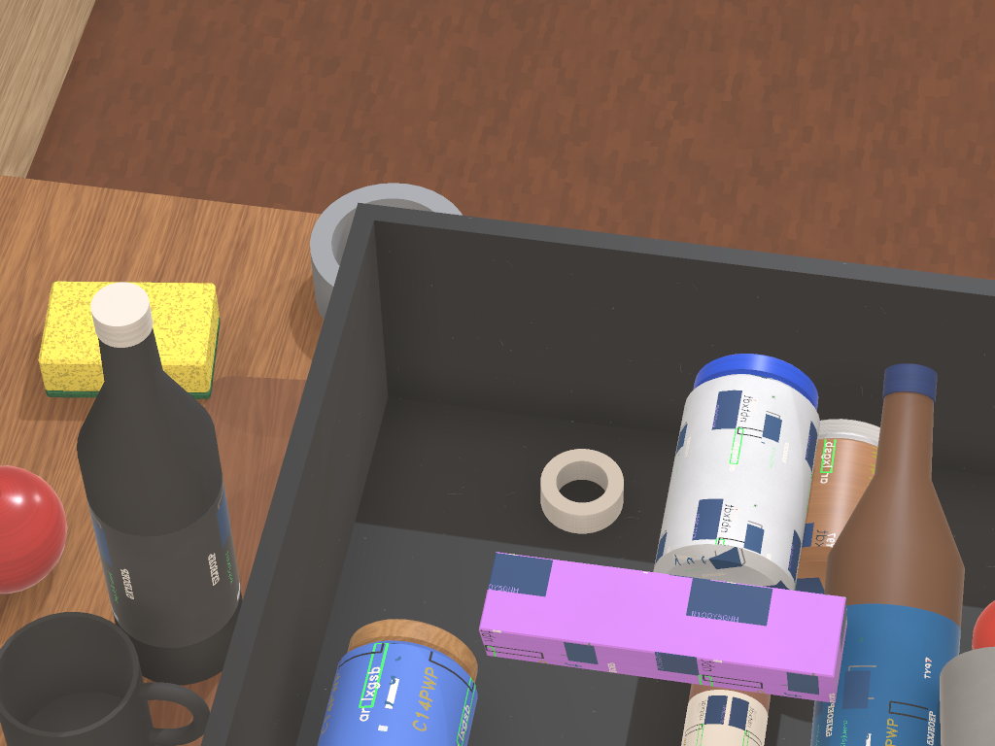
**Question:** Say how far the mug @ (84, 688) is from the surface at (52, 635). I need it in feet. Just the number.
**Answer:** 0.2

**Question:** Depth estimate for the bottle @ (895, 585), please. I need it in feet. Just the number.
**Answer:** 4.9

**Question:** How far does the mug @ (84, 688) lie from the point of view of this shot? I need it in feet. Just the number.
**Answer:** 5.3

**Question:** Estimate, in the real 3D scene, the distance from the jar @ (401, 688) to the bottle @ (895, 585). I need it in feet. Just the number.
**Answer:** 0.9

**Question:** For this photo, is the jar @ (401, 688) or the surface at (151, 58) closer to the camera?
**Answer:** jar @ (401, 688)

